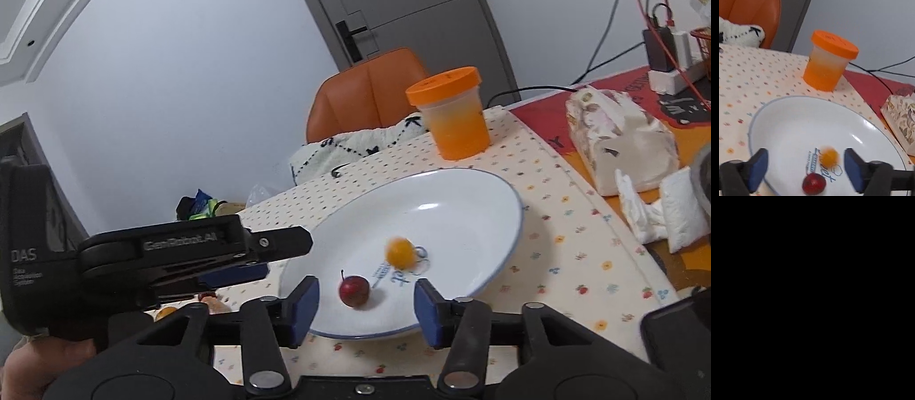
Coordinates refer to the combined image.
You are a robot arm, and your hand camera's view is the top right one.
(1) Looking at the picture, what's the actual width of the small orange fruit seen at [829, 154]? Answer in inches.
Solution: approximately 1.0 inches
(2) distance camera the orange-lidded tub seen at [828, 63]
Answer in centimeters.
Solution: approximately 40.4 centimeters
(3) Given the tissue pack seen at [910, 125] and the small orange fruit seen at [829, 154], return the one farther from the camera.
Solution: the tissue pack
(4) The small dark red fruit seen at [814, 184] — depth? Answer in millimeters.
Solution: approximately 199 millimeters
